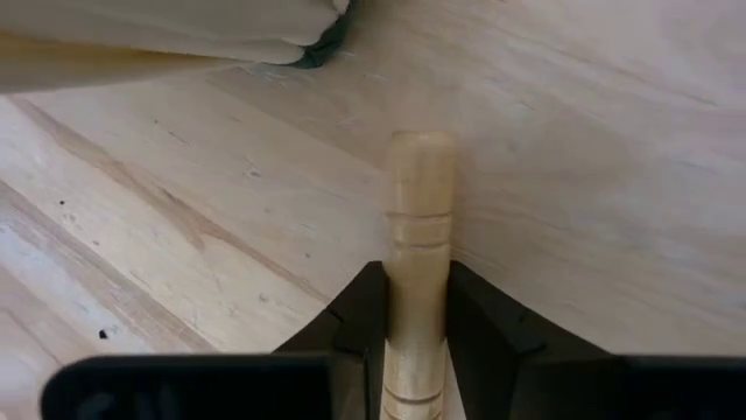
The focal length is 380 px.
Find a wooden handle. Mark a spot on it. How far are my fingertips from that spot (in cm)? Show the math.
Where the fingertips would meet: at (411, 276), depth ≈ 10.9 cm
Wooden handle: at (421, 159), depth ≈ 8.1 cm
Ahead = object depth - fingertip depth = 8.1 - 10.9 = -2.8 cm
Right of the fingertips ≈ -0.1 cm
Down from the fingertips ≈ -3.0 cm
Total distance = √(ahead² + right² + down²) = √((-2.8)² + (-0.1)² + (-3.0)²) = 4.1 cm
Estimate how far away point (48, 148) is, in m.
0.115
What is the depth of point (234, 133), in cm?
9.7
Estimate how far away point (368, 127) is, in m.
0.087
